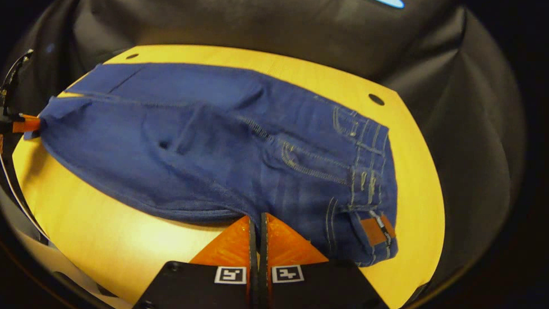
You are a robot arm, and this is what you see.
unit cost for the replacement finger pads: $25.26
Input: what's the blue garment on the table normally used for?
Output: Worn on the legs as trousers.
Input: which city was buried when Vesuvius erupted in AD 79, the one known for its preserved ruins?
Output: Pompeii was buried by the eruption of Vesuvius in AD 79.
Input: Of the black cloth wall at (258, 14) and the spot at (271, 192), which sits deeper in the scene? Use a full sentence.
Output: In this photo, of the black cloth wall at (258, 14) and the spot at (271, 192), the more distant one is the black cloth wall at (258, 14).
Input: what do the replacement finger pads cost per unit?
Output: They cost $25.26 per unit.
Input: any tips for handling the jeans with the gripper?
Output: Pinch the thick waistband firmly and lift slowly so the fabric doesn't bunch up.
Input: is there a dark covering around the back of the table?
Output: Yes, dark material surrounds the back of the table.
